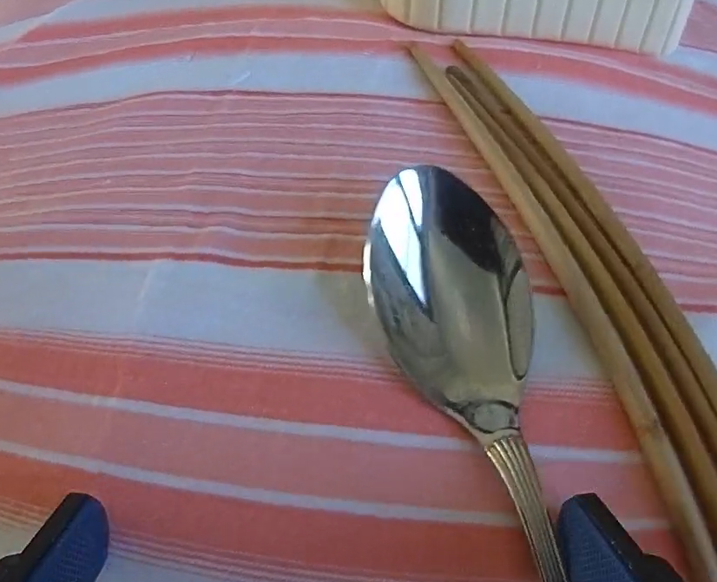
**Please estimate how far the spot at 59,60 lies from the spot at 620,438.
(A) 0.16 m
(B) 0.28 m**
B

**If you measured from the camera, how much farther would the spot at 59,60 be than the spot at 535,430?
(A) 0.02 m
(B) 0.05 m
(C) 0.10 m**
C

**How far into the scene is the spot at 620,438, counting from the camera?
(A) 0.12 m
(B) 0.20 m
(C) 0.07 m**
A

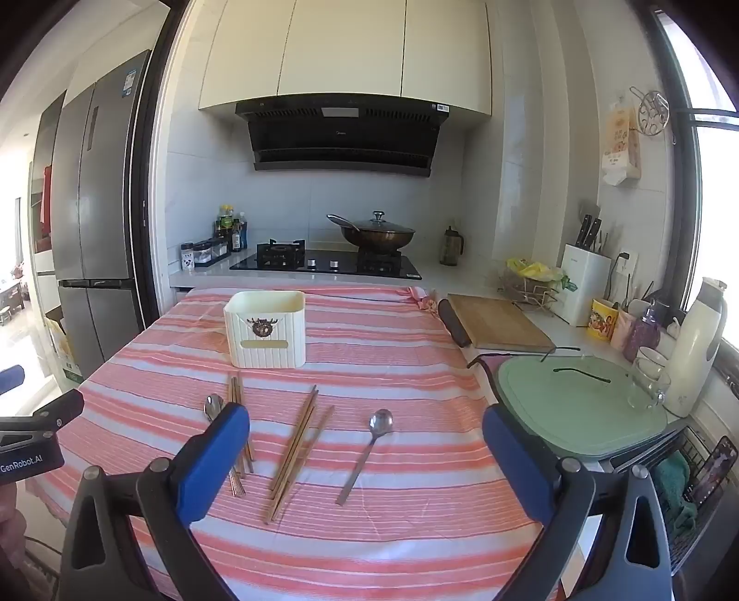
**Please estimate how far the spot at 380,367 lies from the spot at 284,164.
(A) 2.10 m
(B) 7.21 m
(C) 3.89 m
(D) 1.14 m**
D

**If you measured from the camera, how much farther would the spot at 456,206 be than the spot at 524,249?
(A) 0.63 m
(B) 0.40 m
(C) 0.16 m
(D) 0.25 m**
B

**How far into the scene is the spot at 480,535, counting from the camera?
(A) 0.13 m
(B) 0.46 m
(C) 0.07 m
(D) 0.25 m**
D

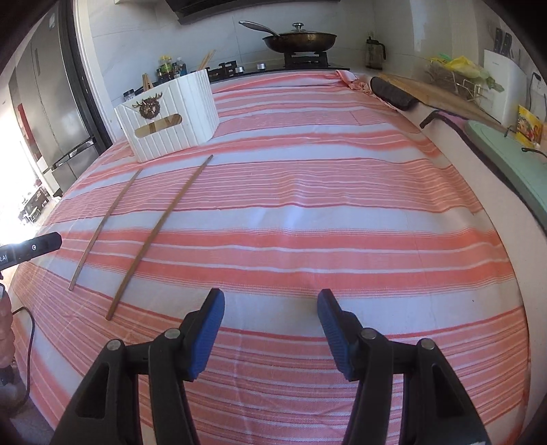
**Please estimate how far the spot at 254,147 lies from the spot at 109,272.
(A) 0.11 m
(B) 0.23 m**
B

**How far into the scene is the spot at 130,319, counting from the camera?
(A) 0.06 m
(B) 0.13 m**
B

